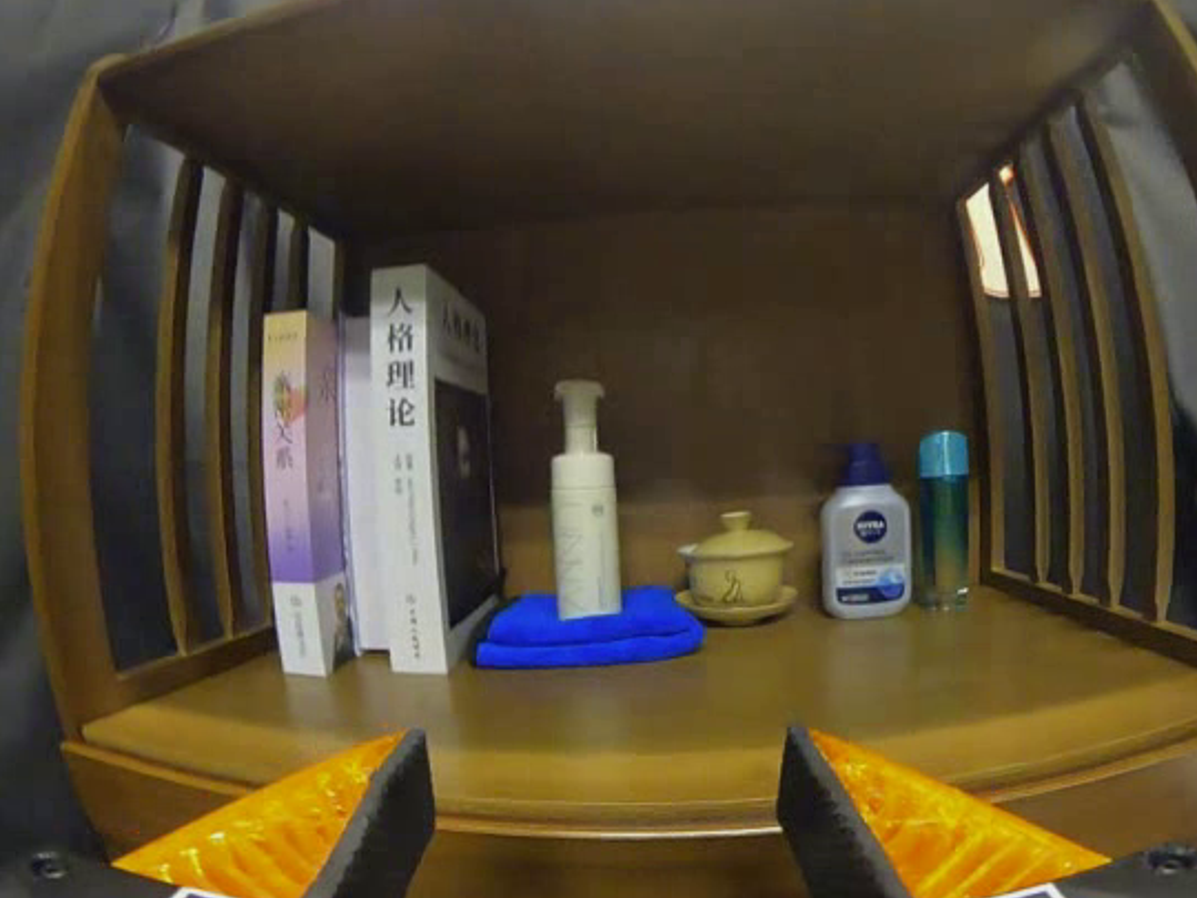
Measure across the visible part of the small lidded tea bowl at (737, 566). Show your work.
Actual size ≈ 7.4 cm
Edge pixels: (683, 568), (792, 568)
Size in pixels = 792 - 683 = 109 px
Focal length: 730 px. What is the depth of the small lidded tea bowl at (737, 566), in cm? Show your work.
Distance = focal length * actual size / size in pixels = 730 * 7.4 / 109 = 49.6 cm
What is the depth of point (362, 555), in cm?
41.9
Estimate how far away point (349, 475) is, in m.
0.423
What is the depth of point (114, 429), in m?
0.741
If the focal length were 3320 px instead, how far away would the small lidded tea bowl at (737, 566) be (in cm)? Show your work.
Distance = focal length * actual size / size in pixels = 3320 * 7.4 / 109 = 225.4 cm
